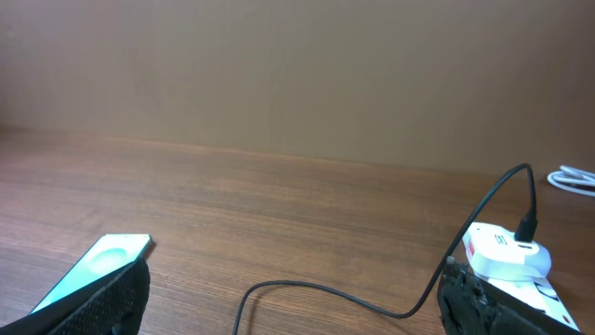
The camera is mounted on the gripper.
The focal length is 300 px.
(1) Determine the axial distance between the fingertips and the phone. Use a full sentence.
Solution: The approach depth from the fingertips to the phone is about 0.218 m.
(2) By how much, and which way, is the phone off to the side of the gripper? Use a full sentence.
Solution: Seen from the wrist camera, the phone is offset from the fingertips by 0.216 m to the left.
